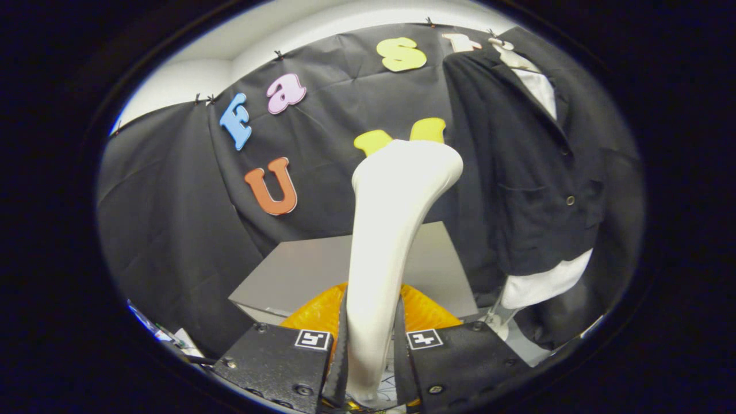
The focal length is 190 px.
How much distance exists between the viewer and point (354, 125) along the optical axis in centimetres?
67.2

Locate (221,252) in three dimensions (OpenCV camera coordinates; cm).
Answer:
(-77.3, 24.3, 67.5)

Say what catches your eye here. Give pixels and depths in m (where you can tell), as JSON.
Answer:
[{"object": "white mannequin torso", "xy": [543, 284]}, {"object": "grey table", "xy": [299, 275], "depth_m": 0.377}, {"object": "black jacket", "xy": [529, 173], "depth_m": 0.272}, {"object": "white garment steamer", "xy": [391, 229]}]

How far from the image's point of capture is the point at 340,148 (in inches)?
28.60

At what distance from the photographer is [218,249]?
665 millimetres

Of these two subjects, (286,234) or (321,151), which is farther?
(286,234)

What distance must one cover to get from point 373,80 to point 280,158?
1.903 ft

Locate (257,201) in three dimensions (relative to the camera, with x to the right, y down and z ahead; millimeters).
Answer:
(-642, -57, 883)

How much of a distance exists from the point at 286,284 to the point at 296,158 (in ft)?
2.093

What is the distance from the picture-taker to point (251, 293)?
31.4cm

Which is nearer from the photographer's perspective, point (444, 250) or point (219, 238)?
point (444, 250)

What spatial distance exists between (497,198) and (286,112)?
2.862 ft

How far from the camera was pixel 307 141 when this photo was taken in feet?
2.362

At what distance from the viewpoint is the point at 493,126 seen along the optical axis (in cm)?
27.3

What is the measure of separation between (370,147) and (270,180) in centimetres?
53.2

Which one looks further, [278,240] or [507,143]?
[278,240]

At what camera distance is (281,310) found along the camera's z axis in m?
0.266

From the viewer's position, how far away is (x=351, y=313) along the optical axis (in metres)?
0.100
